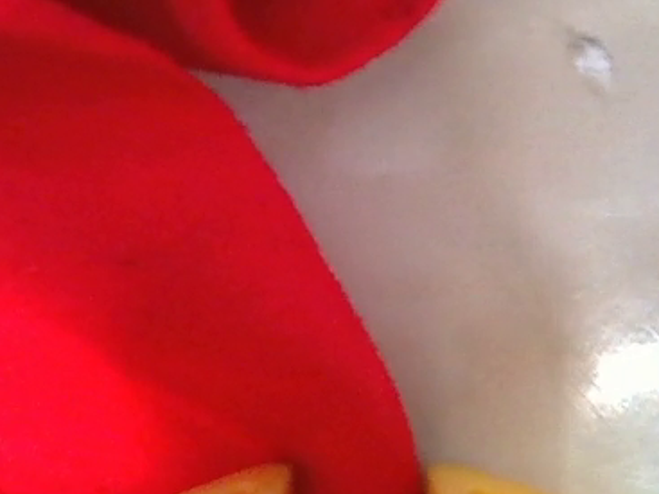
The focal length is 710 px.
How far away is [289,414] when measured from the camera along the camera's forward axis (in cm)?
8.5

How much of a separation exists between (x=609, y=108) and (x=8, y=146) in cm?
6.6

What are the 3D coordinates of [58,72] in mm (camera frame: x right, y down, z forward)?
(-27, -17, 71)

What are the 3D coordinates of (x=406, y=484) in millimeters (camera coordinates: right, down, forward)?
(10, 29, 88)

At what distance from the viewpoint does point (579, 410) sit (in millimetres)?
88

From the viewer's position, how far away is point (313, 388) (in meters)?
0.083

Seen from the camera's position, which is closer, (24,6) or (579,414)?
(24,6)

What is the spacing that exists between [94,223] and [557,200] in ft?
0.173

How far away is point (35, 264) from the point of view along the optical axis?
8.2 centimetres

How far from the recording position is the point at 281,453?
8.8 cm

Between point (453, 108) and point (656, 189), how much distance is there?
1.00 inches

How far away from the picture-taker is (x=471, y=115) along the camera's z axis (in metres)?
0.080

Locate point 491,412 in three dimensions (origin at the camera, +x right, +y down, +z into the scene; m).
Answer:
(0.020, 0.021, 0.089)

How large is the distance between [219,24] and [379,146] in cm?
2.5

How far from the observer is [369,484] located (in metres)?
0.088

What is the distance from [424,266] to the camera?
0.280ft

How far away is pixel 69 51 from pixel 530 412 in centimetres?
6.8

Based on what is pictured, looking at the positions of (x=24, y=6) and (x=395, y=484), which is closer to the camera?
(x=24, y=6)

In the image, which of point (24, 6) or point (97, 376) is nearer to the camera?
point (24, 6)

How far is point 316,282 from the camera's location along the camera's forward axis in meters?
0.080
